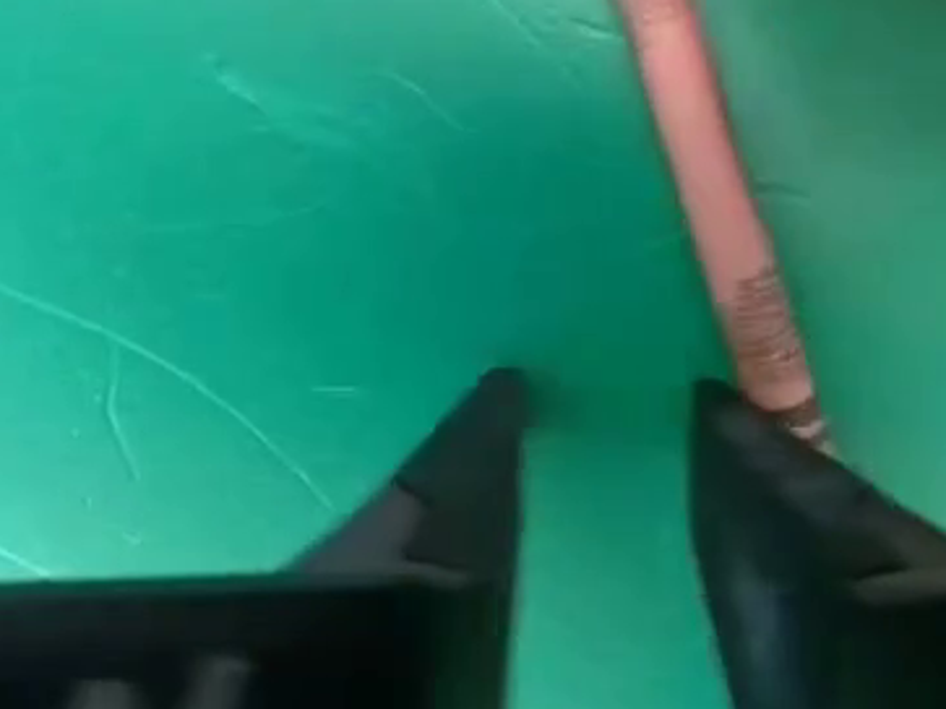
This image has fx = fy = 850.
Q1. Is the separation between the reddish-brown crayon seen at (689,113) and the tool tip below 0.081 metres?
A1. Yes

